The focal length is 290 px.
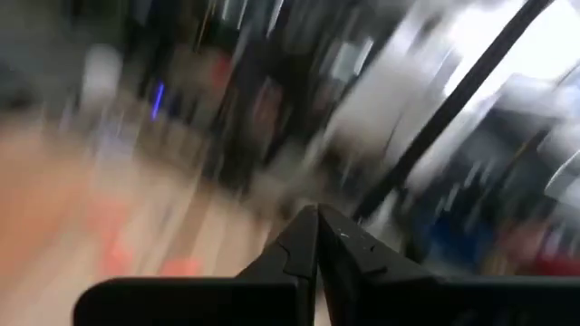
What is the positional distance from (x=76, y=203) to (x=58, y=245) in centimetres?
7.2

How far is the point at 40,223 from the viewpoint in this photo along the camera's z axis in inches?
12.86

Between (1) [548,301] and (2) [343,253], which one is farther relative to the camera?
(2) [343,253]

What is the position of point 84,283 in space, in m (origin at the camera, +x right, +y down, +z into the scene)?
(-0.217, 0.124, 0.305)

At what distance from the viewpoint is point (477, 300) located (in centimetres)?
3.5

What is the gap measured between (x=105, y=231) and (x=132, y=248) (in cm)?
4.0

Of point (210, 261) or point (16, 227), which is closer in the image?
point (16, 227)

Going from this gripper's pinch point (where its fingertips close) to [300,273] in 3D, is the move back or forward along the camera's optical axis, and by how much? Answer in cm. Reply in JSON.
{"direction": "back", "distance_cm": 5.1}

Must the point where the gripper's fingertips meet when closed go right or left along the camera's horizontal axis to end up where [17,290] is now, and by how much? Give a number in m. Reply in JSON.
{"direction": "left", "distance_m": 0.261}

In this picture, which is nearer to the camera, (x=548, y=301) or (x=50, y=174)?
(x=548, y=301)

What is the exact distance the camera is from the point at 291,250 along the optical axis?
69 millimetres

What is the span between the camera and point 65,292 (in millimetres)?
287

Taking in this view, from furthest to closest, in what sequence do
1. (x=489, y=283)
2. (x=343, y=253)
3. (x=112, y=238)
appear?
(x=112, y=238) → (x=343, y=253) → (x=489, y=283)

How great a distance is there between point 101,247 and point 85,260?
24mm

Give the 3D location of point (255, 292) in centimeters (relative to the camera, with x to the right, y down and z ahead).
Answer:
(-0.4, 1.5, 3.5)

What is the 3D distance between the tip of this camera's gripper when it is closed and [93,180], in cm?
43.3

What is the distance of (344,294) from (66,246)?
0.37 metres

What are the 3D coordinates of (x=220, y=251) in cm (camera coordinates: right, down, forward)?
(-11.3, 13.6, 46.7)

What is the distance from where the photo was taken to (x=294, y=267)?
6.1cm

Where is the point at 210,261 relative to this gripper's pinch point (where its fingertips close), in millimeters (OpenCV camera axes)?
(-131, 123, 328)

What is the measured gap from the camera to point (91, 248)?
1.112 ft

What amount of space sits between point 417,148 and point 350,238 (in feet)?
2.29

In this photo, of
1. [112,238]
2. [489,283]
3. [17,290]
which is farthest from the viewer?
[112,238]

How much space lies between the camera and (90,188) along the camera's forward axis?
1.334ft

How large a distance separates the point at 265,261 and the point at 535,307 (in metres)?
0.05

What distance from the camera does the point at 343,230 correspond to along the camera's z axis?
0.266 ft

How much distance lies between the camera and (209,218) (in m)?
0.51
